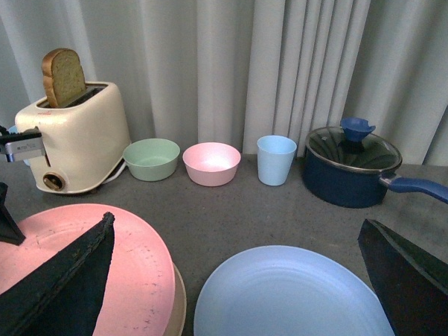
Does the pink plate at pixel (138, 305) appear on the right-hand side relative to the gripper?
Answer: No
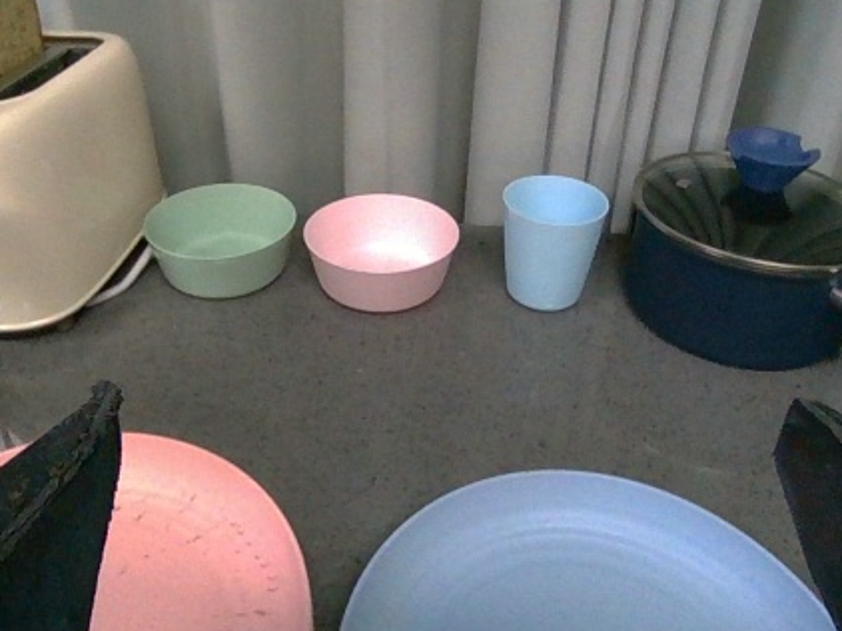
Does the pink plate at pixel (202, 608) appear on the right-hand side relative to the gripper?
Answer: No
